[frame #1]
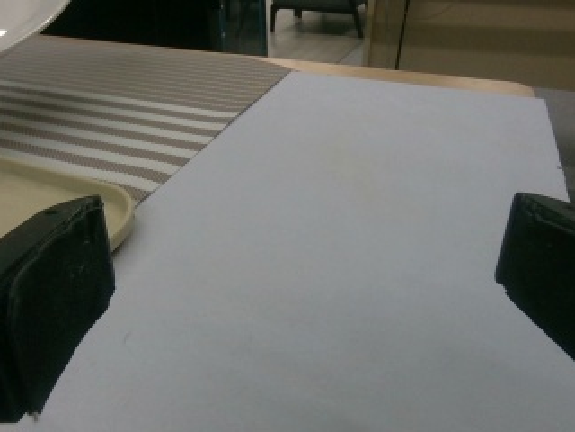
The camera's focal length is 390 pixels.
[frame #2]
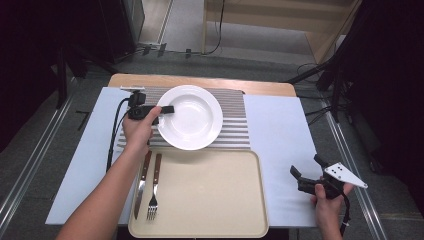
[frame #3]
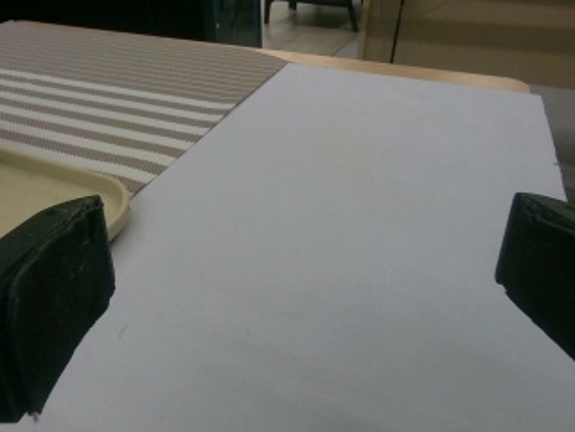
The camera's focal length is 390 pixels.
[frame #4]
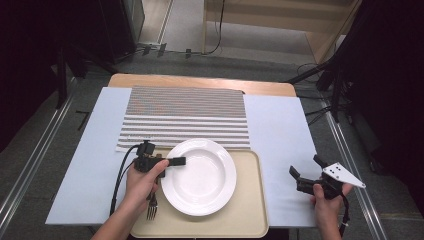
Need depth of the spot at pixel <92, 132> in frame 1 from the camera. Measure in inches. 12.4 inches.
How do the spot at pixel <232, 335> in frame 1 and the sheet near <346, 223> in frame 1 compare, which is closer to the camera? The spot at pixel <232, 335> in frame 1.
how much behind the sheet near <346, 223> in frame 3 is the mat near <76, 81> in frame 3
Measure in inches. 6.5 inches.
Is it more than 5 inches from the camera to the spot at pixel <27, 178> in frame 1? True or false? True.
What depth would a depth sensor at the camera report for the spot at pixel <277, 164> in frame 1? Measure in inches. 10.6 inches.
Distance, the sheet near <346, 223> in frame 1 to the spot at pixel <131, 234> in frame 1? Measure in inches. 4.7 inches.
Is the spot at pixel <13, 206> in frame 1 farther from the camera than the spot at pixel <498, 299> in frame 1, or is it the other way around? The spot at pixel <13, 206> in frame 1.
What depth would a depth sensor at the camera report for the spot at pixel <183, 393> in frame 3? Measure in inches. 5.5 inches.
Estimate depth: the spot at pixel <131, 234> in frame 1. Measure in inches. 8.4 inches.
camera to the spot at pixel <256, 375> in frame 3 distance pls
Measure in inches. 5.7 inches.
